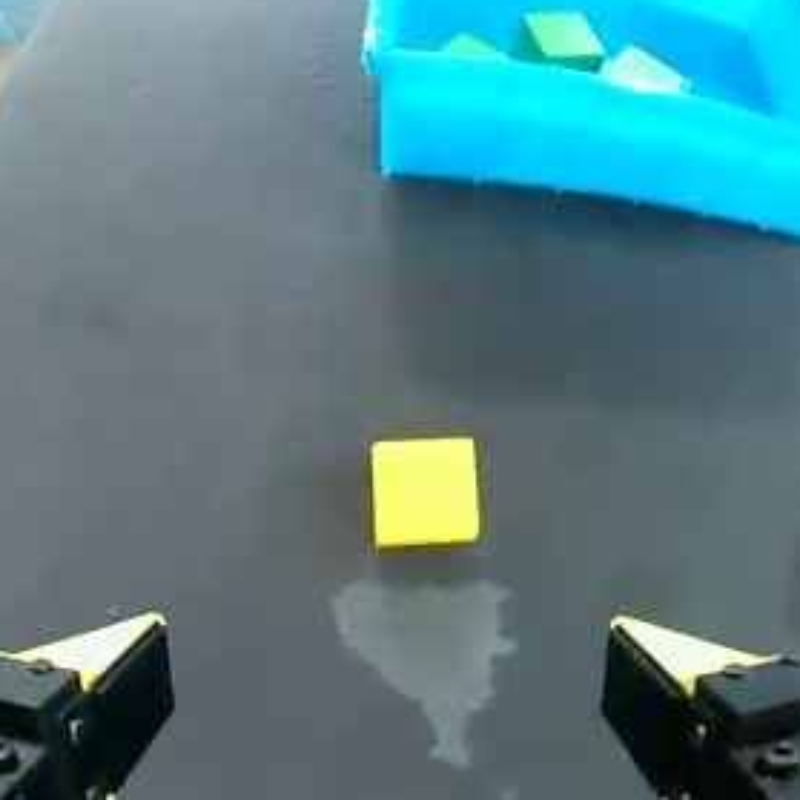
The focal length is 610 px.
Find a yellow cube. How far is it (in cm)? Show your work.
Position in the image: (425, 480)
Opposite edges: (422, 439), (427, 542)
Size in the image = √((427 - 422)² + (542 - 439)²) = 103 px
True size ≈ 3.1 cm
Depth = focal length · true size / size in the image = 610 · 3.1 / 103 = 18.4 cm
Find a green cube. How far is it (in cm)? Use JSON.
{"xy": [560, 38], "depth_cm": 21.3}
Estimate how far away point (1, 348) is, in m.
0.216
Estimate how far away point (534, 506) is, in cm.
20.7
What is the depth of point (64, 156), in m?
0.238
